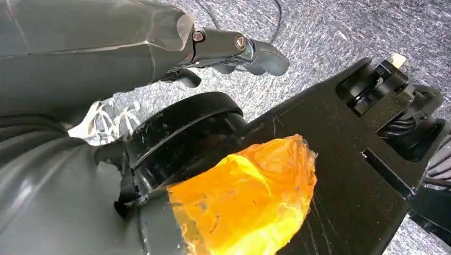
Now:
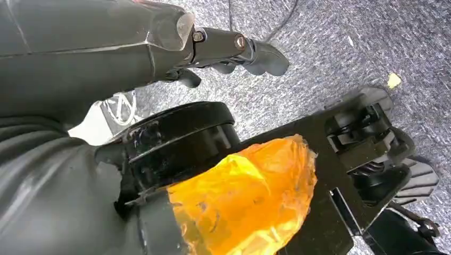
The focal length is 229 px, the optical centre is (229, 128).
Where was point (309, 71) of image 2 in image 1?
[311, 75]
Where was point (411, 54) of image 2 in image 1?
[408, 31]
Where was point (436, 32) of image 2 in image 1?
[425, 3]
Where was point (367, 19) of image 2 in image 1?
[352, 11]
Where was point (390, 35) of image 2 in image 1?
[379, 19]
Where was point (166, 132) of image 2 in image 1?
[172, 122]
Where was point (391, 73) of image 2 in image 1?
[393, 54]
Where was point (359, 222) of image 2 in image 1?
[407, 181]
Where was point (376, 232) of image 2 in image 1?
[434, 215]
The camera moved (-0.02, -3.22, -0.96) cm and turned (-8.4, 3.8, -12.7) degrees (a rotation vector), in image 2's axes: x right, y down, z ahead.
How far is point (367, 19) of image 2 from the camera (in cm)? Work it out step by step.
In image 1: (352, 11)
Lens distortion: small
Without the rotation = (352, 11) rotated by (8.4, -3.8, 12.7) degrees = (369, 2)
Disparity in y = 2 − 19 = -17 px
Pixels from centre = 2 − 128 = -126 px
Depth = (focal length × move down − pixels from centre × move ahead) / disparity = (229 × (-3.22) − (-126) × (-0.96)) / (-17) = (-737.38 − 120.96) / (-17) = -858.34 / (-17) = 50.5 cm
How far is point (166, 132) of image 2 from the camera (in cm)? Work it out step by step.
In image 1: (172, 122)
Lens distortion: small
Without the rotation = (172, 122) rotated by (8.4, -3.8, 12.7) degrees = (161, 73)
Disparity in y = 73 − 132 = -59 px
Pixels from centre = 73 − 128 = -55 px
Depth = (focal length × move down − pixels from centre × move ahead) / disparity = (229 × (-3.22) − (-55) × (-0.96)) / (-59) = (-737.38 − 52.8) / (-59) = -790.18 / (-59) = 13.4 cm
